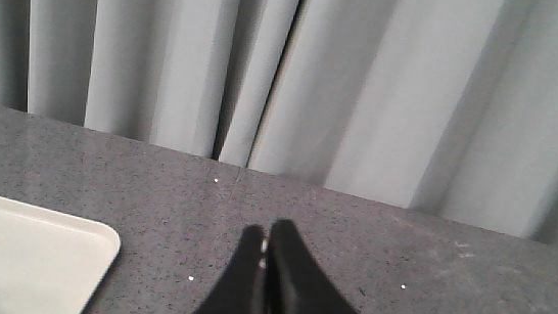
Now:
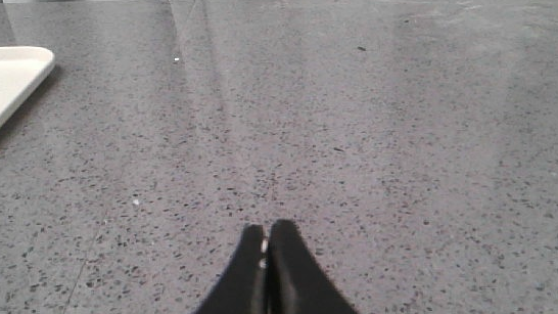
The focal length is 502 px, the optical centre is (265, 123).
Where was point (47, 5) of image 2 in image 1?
[119, 141]
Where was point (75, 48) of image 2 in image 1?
[134, 218]
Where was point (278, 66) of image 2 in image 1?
hidden
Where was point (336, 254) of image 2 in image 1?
out of view
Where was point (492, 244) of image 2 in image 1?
out of view
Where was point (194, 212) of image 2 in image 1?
out of view
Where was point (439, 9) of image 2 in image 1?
[438, 249]
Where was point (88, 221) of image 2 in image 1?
out of view
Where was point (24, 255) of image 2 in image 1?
out of view
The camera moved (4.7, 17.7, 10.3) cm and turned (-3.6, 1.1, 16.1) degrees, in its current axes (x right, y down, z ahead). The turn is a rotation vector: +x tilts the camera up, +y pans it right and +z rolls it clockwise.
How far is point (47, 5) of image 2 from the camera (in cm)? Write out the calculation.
In image 1: (119, 141)
Lens distortion: small
Corrected for the turn = (119, 141) rotated by (3.6, -1.1, -16.1) degrees = (115, 151)
Parallax in y = 151 - 5 = 146 px
Pixels from centre = 151 - 123 = 28 px
Depth = (focal length * move down - pixels from centre * move ahead) / parallax = (502 * 17.7 - 28 * 10.3) / 146 = (8885.4 - 288.4) / 146 = 8597 / 146 = 58.9 cm
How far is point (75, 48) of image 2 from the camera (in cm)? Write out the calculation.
In image 1: (134, 218)
Lens distortion: small
Corrected for the turn = (134, 218) rotated by (3.6, -1.1, -16.1) degrees = (152, 220)
Parallax in y = 220 - 48 = 172 px
Pixels from centre = 220 - 123 = 97 px
Depth = (focal length * move down - pixels from centre * move ahead) / parallax = (502 * 17.7 - 97 * 10.3) / 172 = (8885.4 - 999.1) / 172 = 7886.3 / 172 = 45.9 cm
